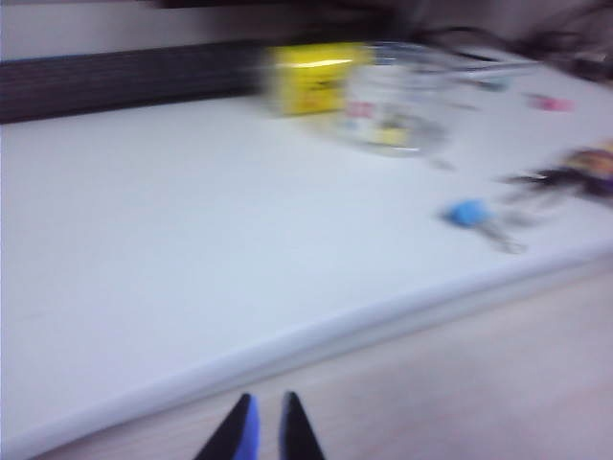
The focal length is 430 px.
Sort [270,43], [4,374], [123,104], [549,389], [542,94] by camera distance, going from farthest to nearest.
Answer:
[270,43] > [542,94] > [123,104] > [549,389] > [4,374]

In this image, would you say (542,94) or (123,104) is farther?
(542,94)

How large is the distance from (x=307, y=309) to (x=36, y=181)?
22.9 centimetres

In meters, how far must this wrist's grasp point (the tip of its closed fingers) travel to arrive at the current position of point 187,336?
0.126

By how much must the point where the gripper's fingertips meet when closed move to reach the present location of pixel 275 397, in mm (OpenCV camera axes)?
(-13, 57, 155)

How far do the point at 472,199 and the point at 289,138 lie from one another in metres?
0.172

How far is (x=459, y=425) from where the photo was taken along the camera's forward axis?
0.241 meters

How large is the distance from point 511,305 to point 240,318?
20.6cm

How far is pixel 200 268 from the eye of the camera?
249mm

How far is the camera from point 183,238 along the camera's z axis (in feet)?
0.886

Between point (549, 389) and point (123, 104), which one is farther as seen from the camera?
point (123, 104)

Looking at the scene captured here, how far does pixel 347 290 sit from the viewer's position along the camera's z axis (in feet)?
0.784

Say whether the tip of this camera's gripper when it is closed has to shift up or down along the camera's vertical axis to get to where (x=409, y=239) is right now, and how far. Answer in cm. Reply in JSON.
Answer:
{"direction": "up", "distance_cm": 3.3}

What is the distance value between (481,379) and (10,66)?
518 mm

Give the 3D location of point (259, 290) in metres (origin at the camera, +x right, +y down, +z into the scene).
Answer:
(-0.030, 0.032, 0.236)

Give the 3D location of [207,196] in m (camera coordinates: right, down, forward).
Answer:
(-0.076, -0.024, 0.309)

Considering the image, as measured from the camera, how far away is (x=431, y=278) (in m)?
0.250

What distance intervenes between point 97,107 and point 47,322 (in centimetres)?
26.8

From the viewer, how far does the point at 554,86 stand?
0.527 metres

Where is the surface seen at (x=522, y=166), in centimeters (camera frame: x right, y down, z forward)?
(17.2, -5.4, 36.2)

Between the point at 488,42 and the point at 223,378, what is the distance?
0.670 m

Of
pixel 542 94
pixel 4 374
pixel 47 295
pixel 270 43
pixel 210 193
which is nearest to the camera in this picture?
pixel 4 374

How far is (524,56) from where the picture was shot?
0.644 metres

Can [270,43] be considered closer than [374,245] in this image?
No

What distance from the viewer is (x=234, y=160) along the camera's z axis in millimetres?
354

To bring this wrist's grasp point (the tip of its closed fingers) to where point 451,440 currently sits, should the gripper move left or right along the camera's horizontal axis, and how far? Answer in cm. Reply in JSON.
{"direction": "right", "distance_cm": 8.3}

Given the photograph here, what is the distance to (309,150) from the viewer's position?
0.372m
